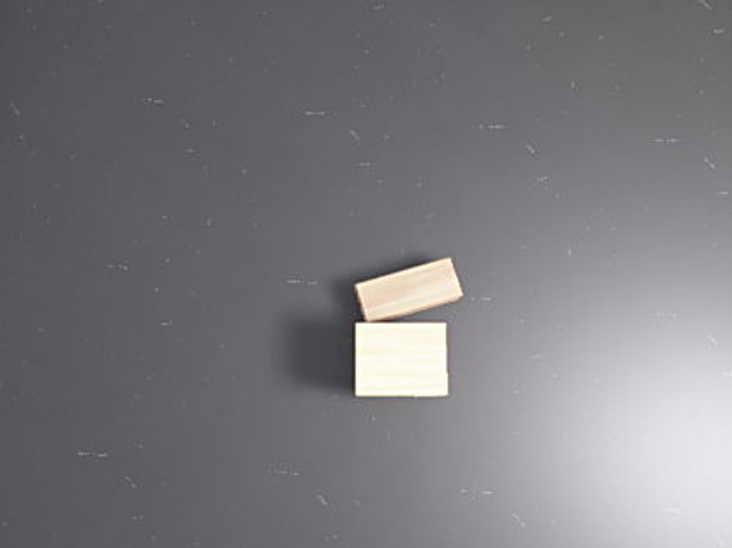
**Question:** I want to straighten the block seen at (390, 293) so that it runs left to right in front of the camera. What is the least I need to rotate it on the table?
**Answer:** 17°.

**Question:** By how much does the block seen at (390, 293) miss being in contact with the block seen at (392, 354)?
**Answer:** 0.5 centimeters.

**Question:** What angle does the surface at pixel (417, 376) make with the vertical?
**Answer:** 90°.

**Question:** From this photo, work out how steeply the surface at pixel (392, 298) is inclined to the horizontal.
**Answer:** 0°.

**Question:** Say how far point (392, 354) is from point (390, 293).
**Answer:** 6.1 centimeters.

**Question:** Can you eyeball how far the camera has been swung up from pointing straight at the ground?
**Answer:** 11°.

